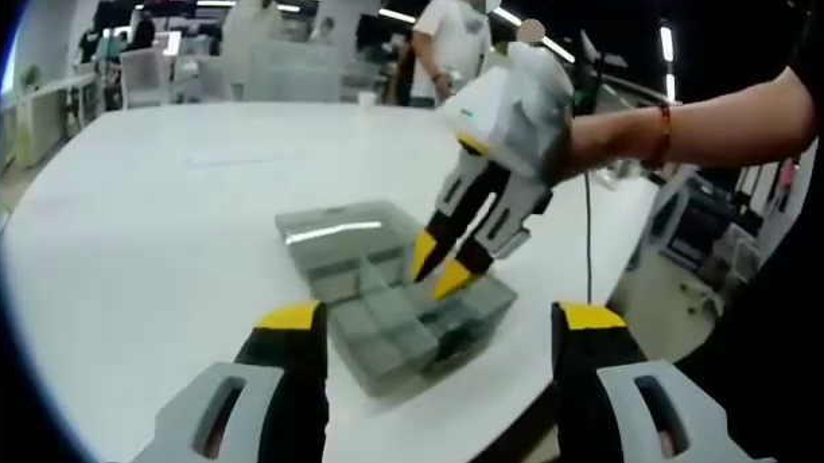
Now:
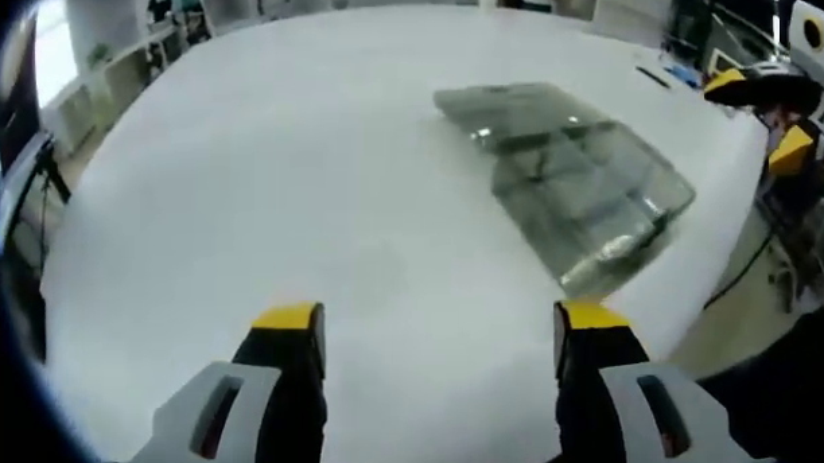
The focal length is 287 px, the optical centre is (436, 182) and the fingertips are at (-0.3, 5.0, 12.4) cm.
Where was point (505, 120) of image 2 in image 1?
[329, 244]
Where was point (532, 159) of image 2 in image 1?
[348, 280]
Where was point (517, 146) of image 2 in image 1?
[330, 271]
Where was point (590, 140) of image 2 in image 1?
[404, 260]
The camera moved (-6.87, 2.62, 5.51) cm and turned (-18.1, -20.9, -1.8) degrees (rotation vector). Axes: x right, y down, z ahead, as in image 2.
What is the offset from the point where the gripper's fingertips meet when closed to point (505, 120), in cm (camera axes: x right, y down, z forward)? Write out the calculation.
In image 1: (329, 244)
Lens distortion: too large to triangulate
Depth by eye: about 27.7 cm
Right of the camera: about 7.0 cm
Down from the camera: about -6.2 cm
From the fingertips = (right, down, depth) - fingertips = (7.0, -6.2, 27.7) - (-0.3, 5.0, 12.4) = (7.3, -11.2, 15.3) cm
Would the fingertips close on that exact spot? no
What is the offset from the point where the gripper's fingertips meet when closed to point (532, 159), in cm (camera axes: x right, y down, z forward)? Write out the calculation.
In image 1: (348, 280)
Lens distortion: too large to triangulate
Depth by eye: about 23.3 cm
Right of the camera: about 8.2 cm
Down from the camera: about -2.0 cm
From the fingertips = (right, down, depth) - fingertips = (8.2, -2.0, 23.3) - (-0.3, 5.0, 12.4) = (8.5, -7.0, 10.9) cm
Would the fingertips close on that exact spot? no
